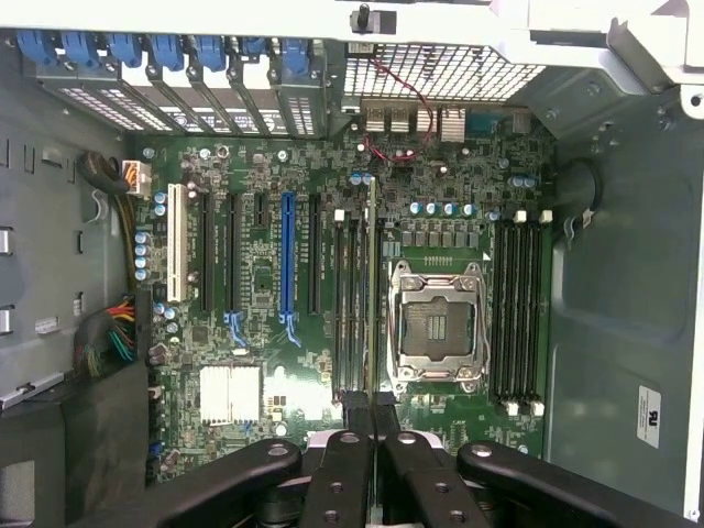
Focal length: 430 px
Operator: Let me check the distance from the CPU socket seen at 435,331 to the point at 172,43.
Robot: Around 10.0 inches
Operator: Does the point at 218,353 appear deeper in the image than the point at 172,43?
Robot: Yes
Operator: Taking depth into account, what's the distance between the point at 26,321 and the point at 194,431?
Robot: Around 6.2 inches
